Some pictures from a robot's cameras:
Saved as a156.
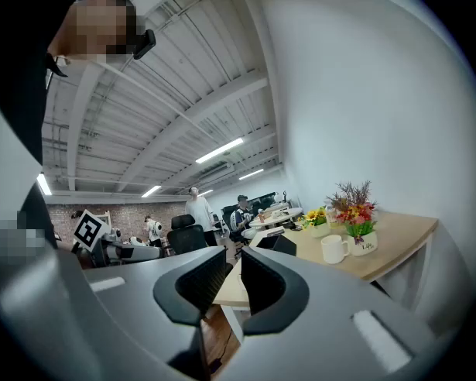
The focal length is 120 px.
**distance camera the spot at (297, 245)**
2.1 ft

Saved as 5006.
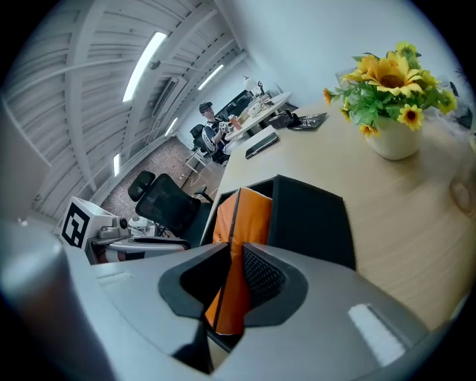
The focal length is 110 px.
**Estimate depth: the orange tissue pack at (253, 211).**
0.4 ft

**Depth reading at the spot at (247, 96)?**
12.1 ft

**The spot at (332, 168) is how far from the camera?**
0.6 ft

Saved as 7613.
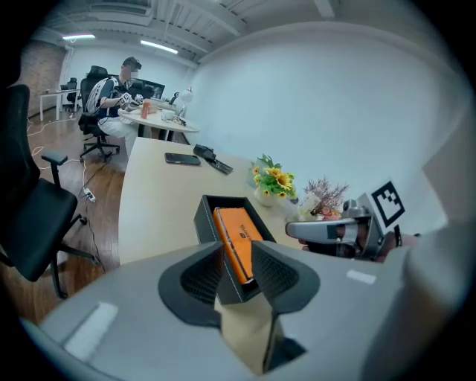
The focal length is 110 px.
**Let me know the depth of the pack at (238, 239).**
0.7 ft

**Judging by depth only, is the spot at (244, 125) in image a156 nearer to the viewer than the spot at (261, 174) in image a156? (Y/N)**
Y

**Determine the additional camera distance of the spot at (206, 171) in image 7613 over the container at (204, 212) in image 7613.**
1.0 ft

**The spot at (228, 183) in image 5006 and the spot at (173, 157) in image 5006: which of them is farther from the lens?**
the spot at (173, 157) in image 5006

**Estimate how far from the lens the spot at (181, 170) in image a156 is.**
13.1 ft

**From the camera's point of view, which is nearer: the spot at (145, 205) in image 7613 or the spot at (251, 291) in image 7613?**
the spot at (251, 291) in image 7613

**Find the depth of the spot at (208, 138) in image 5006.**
6.0 ft

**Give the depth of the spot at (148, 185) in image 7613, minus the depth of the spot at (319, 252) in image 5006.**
0.6 ft

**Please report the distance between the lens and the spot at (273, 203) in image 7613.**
1.7 ft

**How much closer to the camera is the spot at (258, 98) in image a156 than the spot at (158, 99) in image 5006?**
1.3 ft

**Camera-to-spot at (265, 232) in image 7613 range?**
0.8 ft

